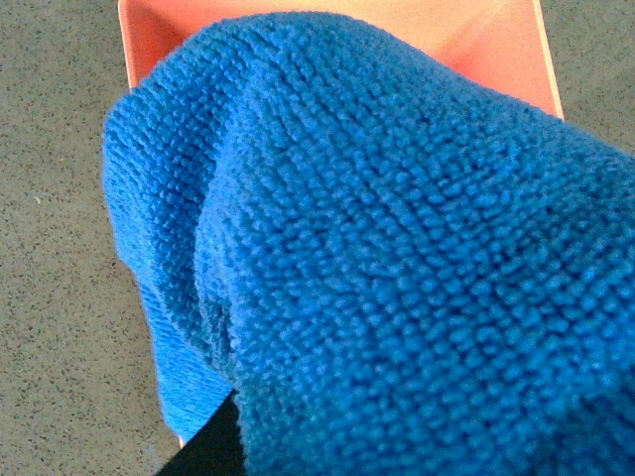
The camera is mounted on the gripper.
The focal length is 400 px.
**distance camera the spot at pixel (112, 20)
1. 31 centimeters
2. 58 centimeters
3. 17 centimeters
4. 108 centimeters**
1. 31 centimeters

**Distance of the salmon-pink bin located at (486, 45) from camera < 19 centimeters?
1. Yes
2. No**
2. No

**So how far away from us is the bright blue fluffy towel located at (387, 258) in this picture?
1. 6 centimeters
2. 12 centimeters**
1. 6 centimeters

**Is distance camera to the spot at pixel (609, 107) smaller than 50 centimeters?
1. No
2. Yes**
2. Yes

**Is the spot at pixel (284, 22) nearer the camera than the spot at pixel (94, 82) is?
1. Yes
2. No**
1. Yes

**How far would I have to move to get from the salmon-pink bin located at (486, 45) to the bright blue fluffy towel located at (387, 258) in a straight line?
1. 8 centimeters
2. 15 centimeters
3. 52 centimeters
4. 28 centimeters**
4. 28 centimeters

**Find the depth of the spot at pixel (375, 104).
1. 7 centimeters
2. 18 centimeters
3. 11 centimeters
4. 4 centimeters**
1. 7 centimeters

**i need the depth for the spot at pixel (542, 43)
1. 24 centimeters
2. 7 centimeters
3. 13 centimeters**
1. 24 centimeters

